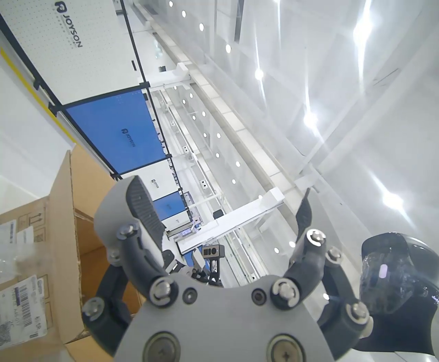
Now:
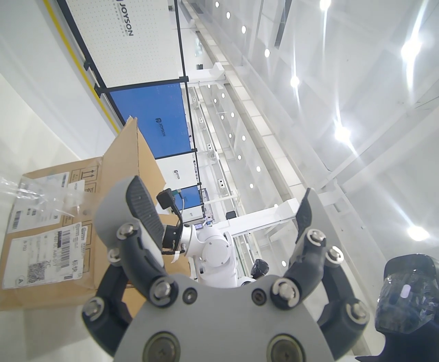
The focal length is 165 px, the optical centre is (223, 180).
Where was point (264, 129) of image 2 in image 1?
[237, 124]
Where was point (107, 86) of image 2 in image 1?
[63, 103]
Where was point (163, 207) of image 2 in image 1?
hidden
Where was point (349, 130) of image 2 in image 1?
[316, 115]
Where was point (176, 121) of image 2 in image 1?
[145, 130]
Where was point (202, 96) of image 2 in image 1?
[170, 98]
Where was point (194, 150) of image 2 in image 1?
[169, 155]
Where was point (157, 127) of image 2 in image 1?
[125, 138]
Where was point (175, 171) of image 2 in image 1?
[153, 180]
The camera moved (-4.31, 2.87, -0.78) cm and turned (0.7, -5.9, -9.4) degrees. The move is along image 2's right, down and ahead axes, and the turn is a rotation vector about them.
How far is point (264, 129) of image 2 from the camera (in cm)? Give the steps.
In image 1: (237, 124)
Lens distortion: small
With the camera's turn undone = (237, 124) rotated by (-0.7, 5.9, 9.4) degrees = (263, 130)
Parallax in x = 263 - 264 = -1 px, too small to triangulate
Depth ~ 560.7 cm
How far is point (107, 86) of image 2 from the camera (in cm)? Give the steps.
In image 1: (63, 103)
Lens distortion: too large to triangulate
Depth ~ 197.3 cm
